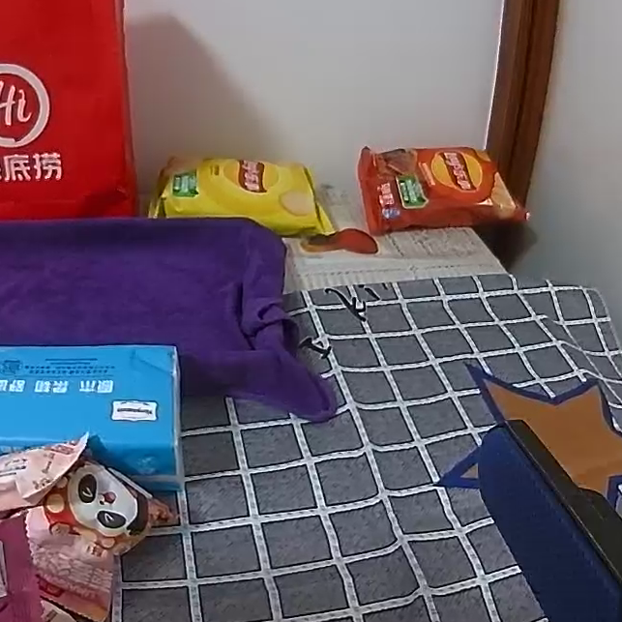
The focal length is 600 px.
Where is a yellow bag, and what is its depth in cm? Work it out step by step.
Location: (276, 196)
Edge pixels: (158, 189), (320, 202)
Span in pixels = √((320 − 158)² + (202 − 189)²) = 163 px
Physical span ≈ 17.3 cm
Depth = focal length × physical span ÷ span in pixels = 600 × 17.3 ÷ 163 = 63.7 cm
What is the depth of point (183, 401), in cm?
42.2
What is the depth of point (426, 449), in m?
0.376
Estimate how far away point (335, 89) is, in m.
0.692
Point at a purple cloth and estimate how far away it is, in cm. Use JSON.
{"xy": [201, 287], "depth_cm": 53.7}
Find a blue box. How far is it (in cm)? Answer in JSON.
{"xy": [18, 397], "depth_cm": 34.3}
